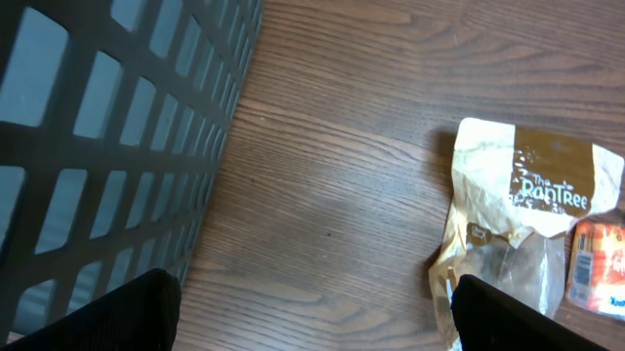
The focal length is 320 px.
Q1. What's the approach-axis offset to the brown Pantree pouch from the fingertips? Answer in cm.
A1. Approximately 15.0 centimeters.

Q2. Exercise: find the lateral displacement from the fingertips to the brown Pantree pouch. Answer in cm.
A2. Should be 17.6 centimeters to the right.

